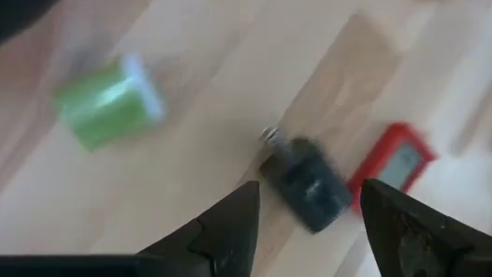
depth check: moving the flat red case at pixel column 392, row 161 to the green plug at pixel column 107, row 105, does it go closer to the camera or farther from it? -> closer
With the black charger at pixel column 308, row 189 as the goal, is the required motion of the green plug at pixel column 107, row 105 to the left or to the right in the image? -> right
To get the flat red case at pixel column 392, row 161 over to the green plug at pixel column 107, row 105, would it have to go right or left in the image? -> left
